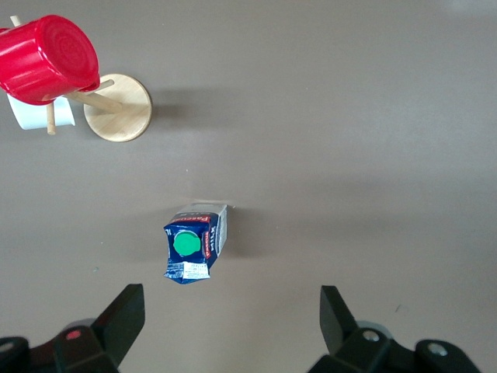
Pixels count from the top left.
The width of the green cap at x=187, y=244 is 3.5 cm.
